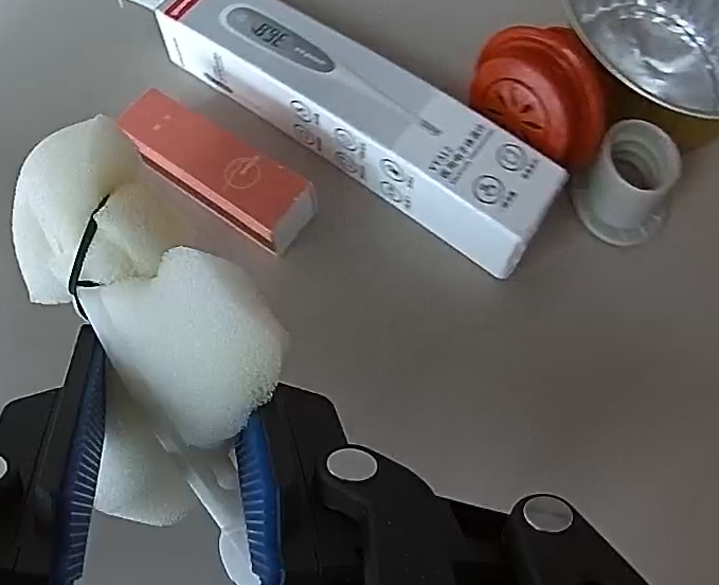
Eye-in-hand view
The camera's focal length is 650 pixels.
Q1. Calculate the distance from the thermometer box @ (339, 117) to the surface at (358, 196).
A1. It comes to 29 mm.

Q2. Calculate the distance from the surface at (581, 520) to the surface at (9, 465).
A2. It comes to 75 mm.

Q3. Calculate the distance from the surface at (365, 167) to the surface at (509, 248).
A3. It comes to 49 mm.

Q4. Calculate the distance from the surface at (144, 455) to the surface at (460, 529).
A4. It comes to 58 mm.

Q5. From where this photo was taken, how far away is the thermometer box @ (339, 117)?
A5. I'd estimate 176 mm.

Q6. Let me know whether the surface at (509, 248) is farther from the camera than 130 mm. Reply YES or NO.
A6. YES

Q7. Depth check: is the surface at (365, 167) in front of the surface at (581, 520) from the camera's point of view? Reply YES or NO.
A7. NO

